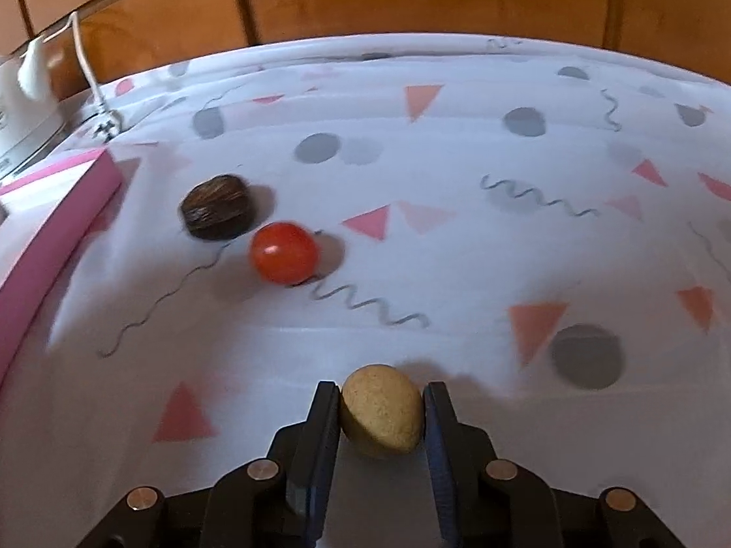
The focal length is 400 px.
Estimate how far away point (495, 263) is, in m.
0.173
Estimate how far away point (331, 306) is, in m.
0.164
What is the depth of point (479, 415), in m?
0.126
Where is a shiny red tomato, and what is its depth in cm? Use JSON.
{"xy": [285, 252], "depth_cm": 16.4}
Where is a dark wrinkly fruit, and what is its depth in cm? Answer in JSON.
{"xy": [217, 216], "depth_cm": 18.9}
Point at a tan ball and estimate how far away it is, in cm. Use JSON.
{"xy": [381, 410], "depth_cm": 10.8}
